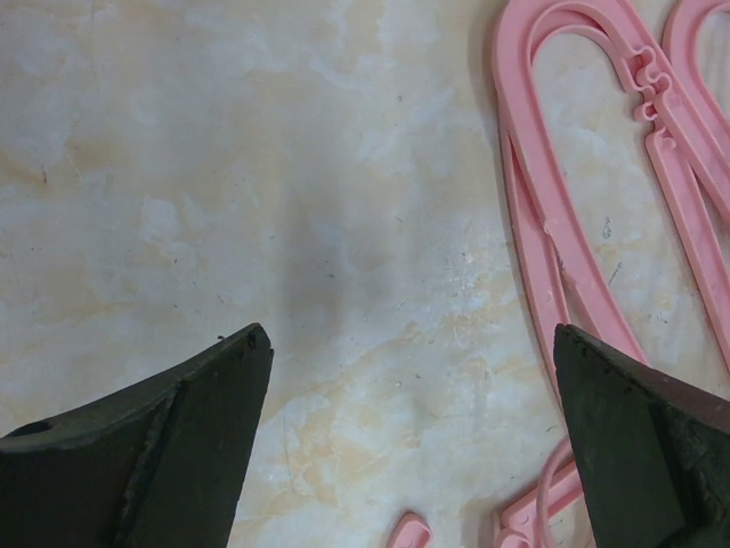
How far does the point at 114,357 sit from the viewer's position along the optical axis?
0.198 meters

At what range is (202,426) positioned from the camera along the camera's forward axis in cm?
10.5

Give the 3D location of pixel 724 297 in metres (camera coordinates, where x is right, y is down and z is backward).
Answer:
(0.189, 0.012, -0.241)

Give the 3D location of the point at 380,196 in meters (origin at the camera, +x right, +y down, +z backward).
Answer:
(0.007, -0.033, -0.210)

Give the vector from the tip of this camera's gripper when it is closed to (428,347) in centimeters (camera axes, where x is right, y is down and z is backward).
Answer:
(1.5, 1.4, -7.2)

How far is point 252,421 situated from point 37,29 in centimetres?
16.0

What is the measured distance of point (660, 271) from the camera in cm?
23.9

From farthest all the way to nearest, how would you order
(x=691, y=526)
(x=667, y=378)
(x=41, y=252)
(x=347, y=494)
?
(x=347, y=494) > (x=41, y=252) > (x=667, y=378) > (x=691, y=526)

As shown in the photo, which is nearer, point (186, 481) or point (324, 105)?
point (186, 481)

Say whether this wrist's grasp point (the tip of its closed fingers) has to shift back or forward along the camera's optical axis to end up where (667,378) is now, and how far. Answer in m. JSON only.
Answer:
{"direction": "back", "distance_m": 0.053}

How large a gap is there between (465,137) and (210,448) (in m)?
0.163

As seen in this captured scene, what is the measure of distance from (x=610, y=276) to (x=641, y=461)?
16.6 cm

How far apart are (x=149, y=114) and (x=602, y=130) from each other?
7.77 inches

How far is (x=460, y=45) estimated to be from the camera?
8.27 inches

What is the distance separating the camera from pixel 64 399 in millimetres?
196

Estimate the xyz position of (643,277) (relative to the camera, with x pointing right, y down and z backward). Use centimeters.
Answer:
(14.2, 0.2, -23.7)

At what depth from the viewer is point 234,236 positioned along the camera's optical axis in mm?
202

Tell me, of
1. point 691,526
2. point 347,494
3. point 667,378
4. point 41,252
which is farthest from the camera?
point 347,494

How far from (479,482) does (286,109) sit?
18.9cm

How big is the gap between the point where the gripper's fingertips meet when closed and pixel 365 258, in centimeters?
7.0

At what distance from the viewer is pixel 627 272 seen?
0.236 m

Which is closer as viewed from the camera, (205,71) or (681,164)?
(205,71)

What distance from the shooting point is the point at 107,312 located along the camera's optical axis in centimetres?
19.6

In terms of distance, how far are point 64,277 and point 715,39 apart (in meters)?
0.315

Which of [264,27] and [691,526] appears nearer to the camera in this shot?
[691,526]

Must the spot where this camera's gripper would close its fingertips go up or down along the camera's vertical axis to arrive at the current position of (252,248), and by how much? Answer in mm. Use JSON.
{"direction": "up", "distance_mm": 30}

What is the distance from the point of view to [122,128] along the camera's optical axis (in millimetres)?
191
